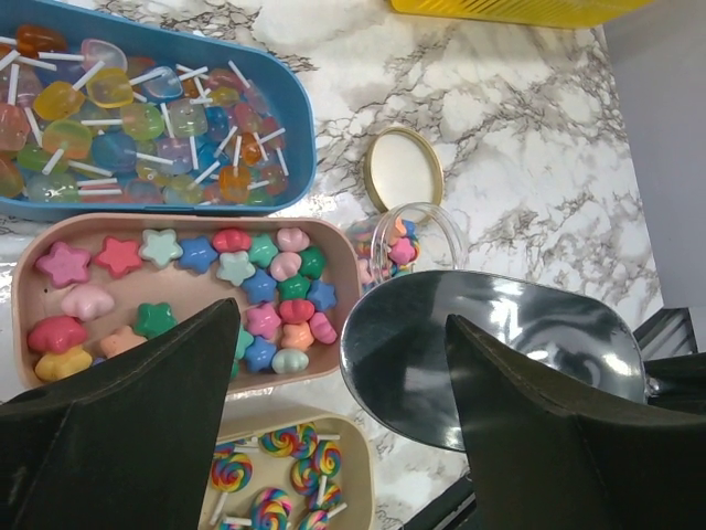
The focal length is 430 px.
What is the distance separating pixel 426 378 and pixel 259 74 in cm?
22.9

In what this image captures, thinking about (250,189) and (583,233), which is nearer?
(250,189)

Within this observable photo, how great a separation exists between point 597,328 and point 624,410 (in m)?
0.095

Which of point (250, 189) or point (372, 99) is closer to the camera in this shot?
point (250, 189)

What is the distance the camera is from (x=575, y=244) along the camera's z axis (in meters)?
0.547

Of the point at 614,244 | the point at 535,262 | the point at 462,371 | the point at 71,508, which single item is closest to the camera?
the point at 71,508

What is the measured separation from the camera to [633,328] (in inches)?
24.49

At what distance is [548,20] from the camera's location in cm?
52.8

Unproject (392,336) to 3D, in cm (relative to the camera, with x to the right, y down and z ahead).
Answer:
(1.2, 2.2, 14.4)

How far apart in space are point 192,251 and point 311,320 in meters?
0.092

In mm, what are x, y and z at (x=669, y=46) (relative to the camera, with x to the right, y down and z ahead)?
(466, -332, 637)

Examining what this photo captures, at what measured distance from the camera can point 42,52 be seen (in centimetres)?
22.0

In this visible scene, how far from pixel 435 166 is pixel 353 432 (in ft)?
0.810

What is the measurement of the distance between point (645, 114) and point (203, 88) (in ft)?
2.315

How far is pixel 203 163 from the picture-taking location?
0.888ft

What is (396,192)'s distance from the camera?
379 millimetres

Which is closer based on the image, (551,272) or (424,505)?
(424,505)

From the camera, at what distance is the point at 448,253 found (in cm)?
41.1

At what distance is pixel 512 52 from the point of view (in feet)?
1.659

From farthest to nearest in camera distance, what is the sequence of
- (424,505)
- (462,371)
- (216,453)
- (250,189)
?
(424,505) → (250,189) → (216,453) → (462,371)

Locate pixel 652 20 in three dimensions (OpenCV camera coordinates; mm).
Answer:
(446, -375, 643)

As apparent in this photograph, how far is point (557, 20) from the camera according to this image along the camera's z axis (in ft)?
1.758

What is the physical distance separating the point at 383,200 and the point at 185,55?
0.174 meters
